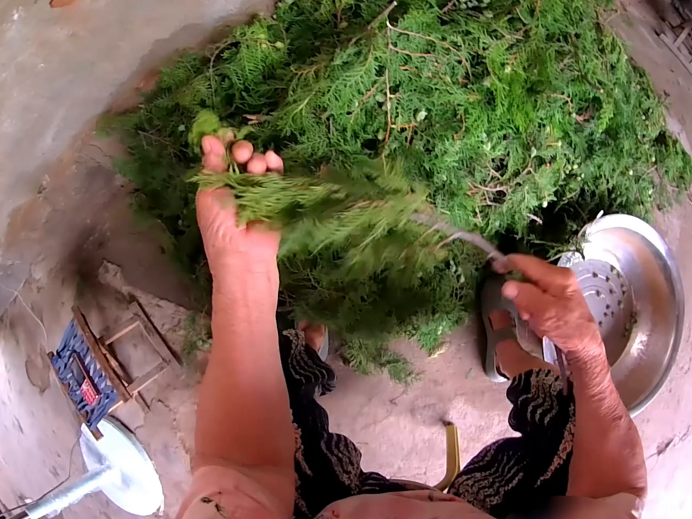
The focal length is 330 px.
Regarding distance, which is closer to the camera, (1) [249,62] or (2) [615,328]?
(1) [249,62]

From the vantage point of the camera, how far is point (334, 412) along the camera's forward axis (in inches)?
28.46

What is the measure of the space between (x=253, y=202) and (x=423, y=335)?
0.553 m

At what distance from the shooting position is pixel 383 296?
0.587m

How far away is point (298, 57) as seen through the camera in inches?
20.54

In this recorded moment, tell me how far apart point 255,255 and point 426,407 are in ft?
1.990

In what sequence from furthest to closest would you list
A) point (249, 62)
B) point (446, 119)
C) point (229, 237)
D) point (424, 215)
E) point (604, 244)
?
point (604, 244) → point (249, 62) → point (446, 119) → point (424, 215) → point (229, 237)

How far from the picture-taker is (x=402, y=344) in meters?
0.716

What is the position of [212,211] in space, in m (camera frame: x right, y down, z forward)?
(-0.105, -0.038, 0.245)

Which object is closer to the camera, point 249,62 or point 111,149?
point 249,62

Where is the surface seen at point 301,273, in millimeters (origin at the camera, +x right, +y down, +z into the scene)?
(-70, 21, 516)

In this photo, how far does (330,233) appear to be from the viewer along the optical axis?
0.885 ft

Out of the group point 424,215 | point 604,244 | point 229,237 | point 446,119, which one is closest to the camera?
point 229,237

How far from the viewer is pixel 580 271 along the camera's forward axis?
2.138ft

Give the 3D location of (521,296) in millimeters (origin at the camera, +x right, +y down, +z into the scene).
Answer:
(170, 35, 289)

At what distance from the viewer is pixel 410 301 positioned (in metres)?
0.603

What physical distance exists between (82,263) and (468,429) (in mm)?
1217

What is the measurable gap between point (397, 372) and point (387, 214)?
20.07 inches

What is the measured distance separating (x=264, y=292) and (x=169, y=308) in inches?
26.74

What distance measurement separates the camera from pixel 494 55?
0.404 m

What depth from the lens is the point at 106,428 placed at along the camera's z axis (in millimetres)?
720

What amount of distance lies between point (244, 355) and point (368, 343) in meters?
0.494
